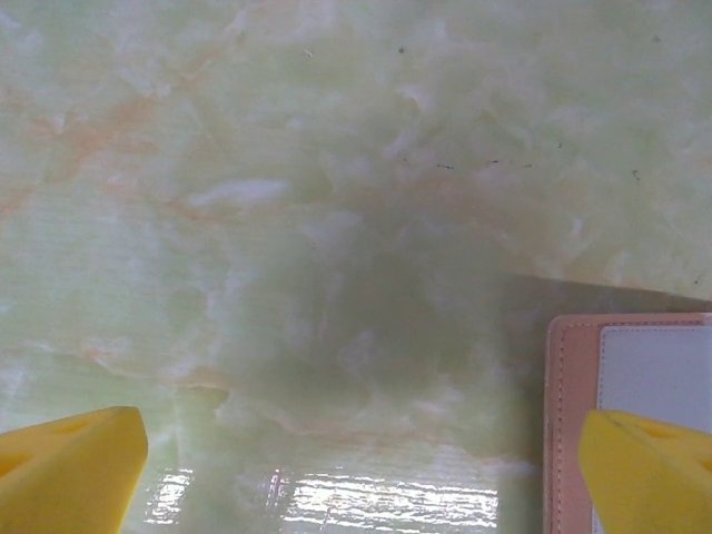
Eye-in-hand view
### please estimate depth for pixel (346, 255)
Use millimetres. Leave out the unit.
138

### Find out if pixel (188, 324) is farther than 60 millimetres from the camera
Yep.

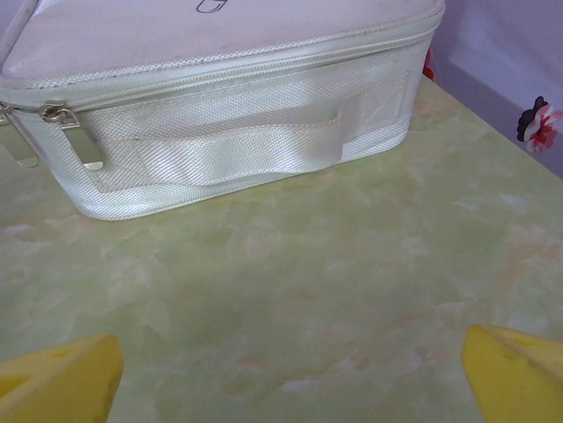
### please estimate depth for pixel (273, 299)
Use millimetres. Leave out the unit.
178

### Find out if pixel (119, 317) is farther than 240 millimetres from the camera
Nope.

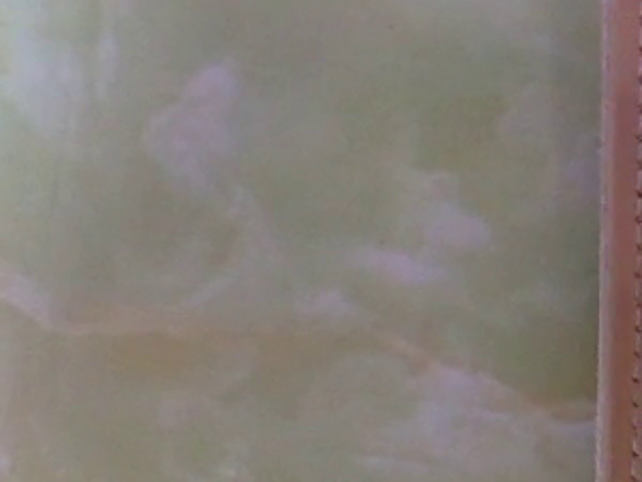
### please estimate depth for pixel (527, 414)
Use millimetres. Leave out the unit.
100

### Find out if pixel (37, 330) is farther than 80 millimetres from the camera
Yep.

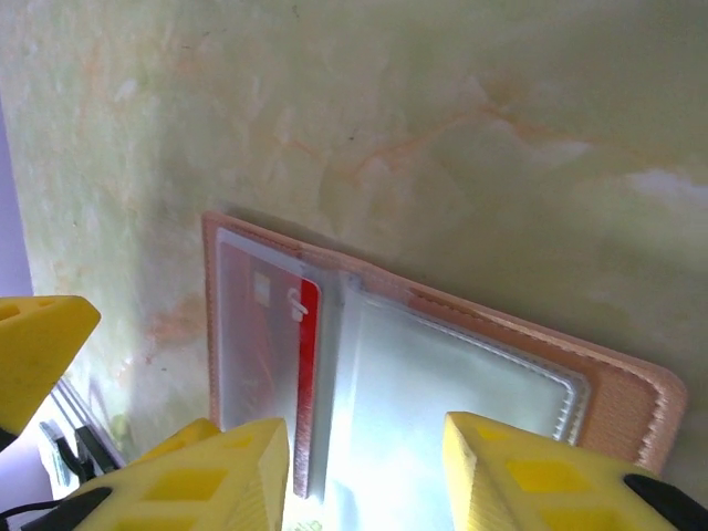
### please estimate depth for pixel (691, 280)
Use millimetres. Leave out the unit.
74

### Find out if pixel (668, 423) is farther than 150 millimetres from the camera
Nope.

